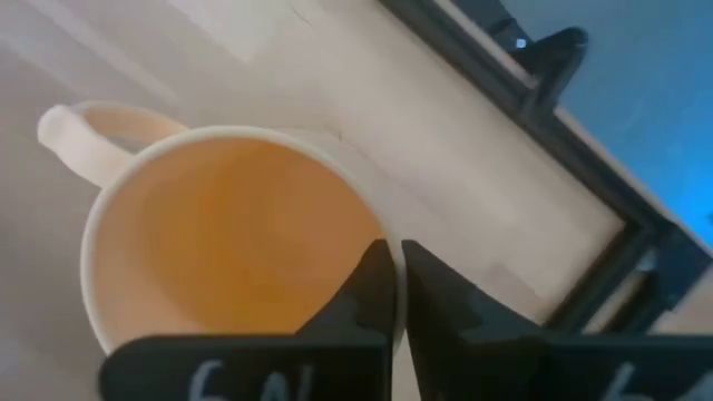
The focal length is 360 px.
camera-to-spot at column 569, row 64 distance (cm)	28.9
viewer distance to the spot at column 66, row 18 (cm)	25.5
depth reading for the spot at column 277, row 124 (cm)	28.5
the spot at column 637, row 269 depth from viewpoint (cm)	33.6
